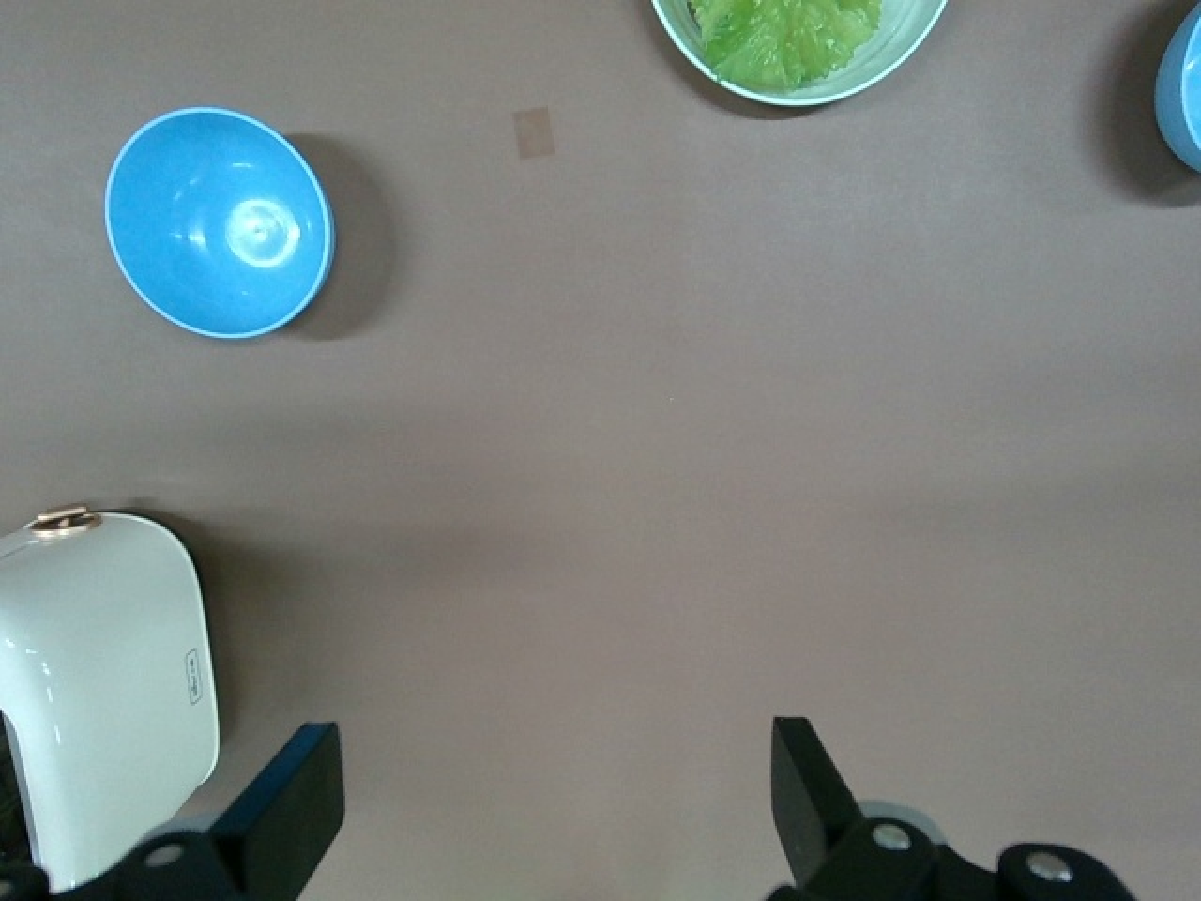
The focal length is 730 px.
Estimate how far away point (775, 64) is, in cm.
43.9
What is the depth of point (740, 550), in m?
0.548
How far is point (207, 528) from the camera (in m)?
0.536
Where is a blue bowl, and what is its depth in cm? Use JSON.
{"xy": [218, 216], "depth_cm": 47.2}
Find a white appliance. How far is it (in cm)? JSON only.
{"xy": [106, 661], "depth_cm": 44.0}
